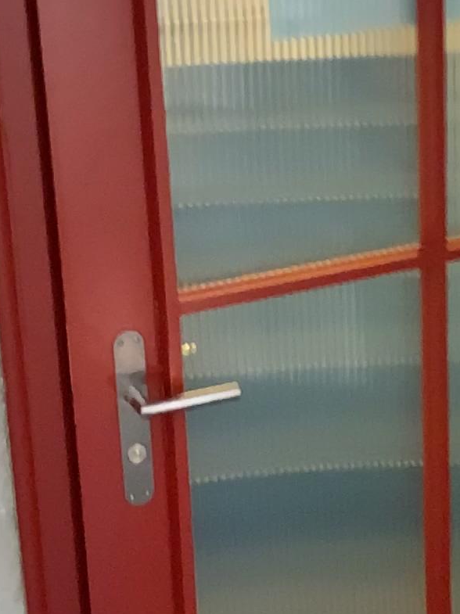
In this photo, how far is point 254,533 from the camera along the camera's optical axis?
1731 mm

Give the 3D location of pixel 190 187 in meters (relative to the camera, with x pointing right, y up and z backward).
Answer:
(-0.05, 0.15, -1.53)

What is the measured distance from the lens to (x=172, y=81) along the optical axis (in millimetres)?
1506

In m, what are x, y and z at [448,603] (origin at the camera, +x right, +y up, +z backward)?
(0.32, -0.44, -1.89)

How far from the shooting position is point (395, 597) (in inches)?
72.7

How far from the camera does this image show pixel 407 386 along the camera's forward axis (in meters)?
1.71

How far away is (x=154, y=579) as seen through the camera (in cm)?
163

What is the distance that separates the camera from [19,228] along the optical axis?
1.45m

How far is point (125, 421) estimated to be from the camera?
1.56m

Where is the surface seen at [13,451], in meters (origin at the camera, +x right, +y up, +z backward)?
(-0.25, -0.17, -1.48)

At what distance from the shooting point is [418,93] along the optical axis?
1.57 m

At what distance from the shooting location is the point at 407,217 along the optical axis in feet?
5.36
